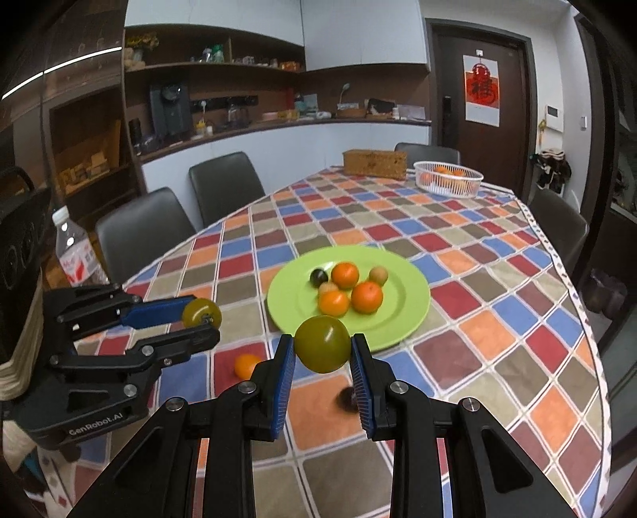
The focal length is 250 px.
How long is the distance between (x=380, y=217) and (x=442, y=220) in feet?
0.517

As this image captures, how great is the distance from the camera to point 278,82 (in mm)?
1716

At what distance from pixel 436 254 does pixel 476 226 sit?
21.1 cm

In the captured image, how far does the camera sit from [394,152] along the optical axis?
2.845 feet

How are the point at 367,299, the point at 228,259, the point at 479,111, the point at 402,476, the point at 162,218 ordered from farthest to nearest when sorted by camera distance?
the point at 479,111, the point at 162,218, the point at 228,259, the point at 367,299, the point at 402,476

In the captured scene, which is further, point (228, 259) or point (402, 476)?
point (228, 259)

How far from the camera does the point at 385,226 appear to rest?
1.701 ft

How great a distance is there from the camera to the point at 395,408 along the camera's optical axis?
0.072 m

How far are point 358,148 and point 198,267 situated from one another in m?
1.791

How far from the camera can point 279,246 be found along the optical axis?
47.7 centimetres

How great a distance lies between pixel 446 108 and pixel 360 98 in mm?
790

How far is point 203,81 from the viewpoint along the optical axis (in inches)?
44.42

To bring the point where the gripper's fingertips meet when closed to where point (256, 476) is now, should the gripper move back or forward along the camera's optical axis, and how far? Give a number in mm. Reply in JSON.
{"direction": "forward", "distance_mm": 23}

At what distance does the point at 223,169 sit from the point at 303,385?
112.6cm

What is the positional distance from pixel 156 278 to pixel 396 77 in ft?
7.293

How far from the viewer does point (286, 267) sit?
377 millimetres

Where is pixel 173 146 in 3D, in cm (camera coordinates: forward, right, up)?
(83.8, -66.3, 56.9)

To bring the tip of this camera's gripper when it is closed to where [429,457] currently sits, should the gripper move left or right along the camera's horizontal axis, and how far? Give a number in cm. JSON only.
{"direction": "right", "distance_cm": 2.7}

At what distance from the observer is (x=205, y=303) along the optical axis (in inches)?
5.58

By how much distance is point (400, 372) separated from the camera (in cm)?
23.5

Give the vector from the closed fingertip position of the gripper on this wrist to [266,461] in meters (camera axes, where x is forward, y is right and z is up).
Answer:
(0.036, -0.050, -0.127)

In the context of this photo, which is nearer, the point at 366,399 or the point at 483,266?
the point at 366,399

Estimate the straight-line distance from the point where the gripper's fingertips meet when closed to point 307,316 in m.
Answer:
0.178

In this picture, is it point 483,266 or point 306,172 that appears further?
point 306,172

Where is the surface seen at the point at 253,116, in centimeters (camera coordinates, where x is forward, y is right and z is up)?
(163.4, -55.6, 127.7)

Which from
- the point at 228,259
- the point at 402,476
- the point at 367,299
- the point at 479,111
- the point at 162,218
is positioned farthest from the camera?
the point at 479,111

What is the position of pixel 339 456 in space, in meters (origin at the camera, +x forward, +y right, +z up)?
(0.168, 0.014, -0.155)
